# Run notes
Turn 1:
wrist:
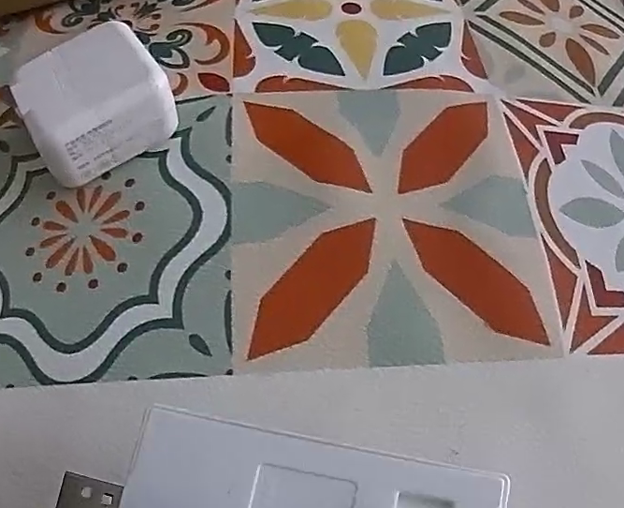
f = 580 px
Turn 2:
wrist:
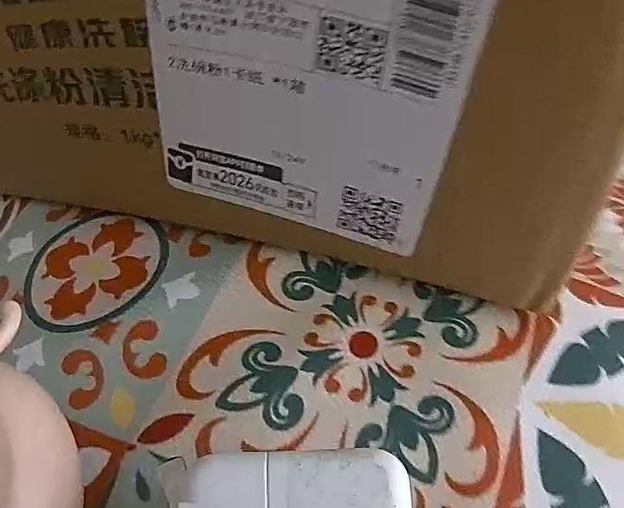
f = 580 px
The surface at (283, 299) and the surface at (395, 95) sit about seven centimetres from each other.
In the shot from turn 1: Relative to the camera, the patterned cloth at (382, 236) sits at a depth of seventeen centimetres.
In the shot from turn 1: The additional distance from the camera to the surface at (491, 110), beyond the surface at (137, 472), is nine centimetres.
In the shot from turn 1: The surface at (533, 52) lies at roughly twenty-two centimetres from the camera.
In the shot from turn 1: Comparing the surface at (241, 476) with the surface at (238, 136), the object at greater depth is the surface at (238, 136).
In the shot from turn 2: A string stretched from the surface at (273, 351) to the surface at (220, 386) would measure two centimetres.
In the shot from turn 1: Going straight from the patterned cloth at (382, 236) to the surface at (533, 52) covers twelve centimetres.
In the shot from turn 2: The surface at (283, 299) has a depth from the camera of seventeen centimetres.
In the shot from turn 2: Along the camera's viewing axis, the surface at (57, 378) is sixteen centimetres out.
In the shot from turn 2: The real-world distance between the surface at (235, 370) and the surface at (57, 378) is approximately five centimetres.
